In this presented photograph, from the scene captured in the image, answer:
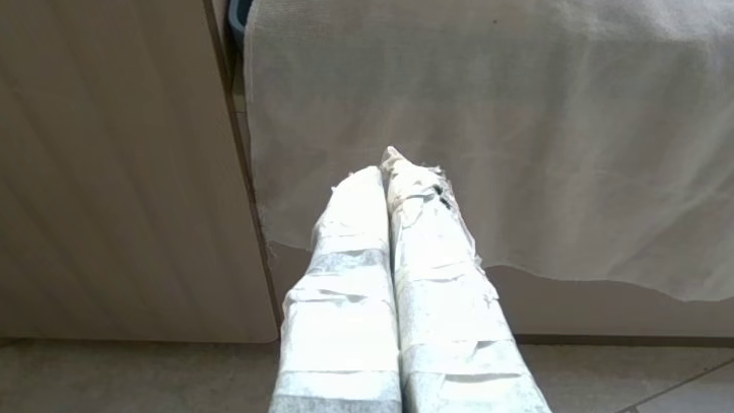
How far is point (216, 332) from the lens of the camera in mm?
661

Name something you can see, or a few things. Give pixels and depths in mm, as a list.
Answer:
- white cloth [593, 104]: 381 mm

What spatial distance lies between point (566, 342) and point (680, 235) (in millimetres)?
273

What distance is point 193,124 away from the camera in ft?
1.251

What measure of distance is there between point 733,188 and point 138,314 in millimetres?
516

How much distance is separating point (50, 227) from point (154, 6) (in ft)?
0.823

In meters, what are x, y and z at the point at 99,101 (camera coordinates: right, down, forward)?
(-0.153, -0.060, 0.362)

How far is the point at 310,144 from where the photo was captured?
16.00 inches

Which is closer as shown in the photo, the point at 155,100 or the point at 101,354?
the point at 155,100

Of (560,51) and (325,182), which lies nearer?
(560,51)

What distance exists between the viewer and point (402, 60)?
14.13 inches

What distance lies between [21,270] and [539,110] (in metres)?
0.445

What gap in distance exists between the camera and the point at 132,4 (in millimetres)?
305

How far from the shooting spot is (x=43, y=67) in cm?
33.8

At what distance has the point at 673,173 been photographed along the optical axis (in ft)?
1.416

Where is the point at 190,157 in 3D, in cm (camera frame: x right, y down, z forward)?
(-11.3, -3.1, 40.7)

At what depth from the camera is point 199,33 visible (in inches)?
12.74

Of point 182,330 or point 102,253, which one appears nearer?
point 102,253
